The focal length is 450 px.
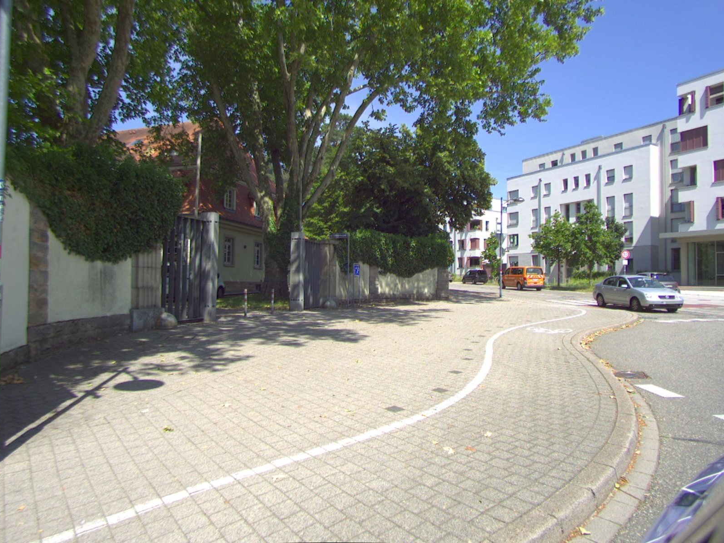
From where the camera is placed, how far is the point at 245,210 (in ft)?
107

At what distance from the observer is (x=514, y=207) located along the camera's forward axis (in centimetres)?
6119

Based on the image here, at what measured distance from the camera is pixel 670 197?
1839 inches

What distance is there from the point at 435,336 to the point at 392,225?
18911mm

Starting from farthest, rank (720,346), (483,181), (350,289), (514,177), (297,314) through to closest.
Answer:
(514,177)
(483,181)
(350,289)
(297,314)
(720,346)

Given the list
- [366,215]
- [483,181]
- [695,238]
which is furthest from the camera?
[695,238]

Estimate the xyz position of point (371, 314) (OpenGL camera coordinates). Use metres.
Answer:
(0.33, -1.45, -15.95)

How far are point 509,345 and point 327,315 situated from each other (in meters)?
7.44

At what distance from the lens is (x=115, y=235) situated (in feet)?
29.5

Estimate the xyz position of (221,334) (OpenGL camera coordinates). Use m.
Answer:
(-3.05, -1.32, -9.58)

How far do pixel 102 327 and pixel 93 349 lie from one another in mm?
1356

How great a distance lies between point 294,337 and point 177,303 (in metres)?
3.94

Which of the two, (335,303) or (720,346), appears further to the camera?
(335,303)

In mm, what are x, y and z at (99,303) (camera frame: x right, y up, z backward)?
(-5242, -612, -8659)

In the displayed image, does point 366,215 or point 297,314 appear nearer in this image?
point 297,314

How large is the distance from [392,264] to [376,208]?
216 inches

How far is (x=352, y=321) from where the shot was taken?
519 inches

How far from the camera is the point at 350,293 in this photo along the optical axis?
21264mm

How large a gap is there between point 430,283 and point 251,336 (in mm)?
15535

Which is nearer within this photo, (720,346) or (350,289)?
(720,346)

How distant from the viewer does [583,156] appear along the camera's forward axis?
5476cm

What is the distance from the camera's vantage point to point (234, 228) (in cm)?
3038

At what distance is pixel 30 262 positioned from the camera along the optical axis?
6.56 metres
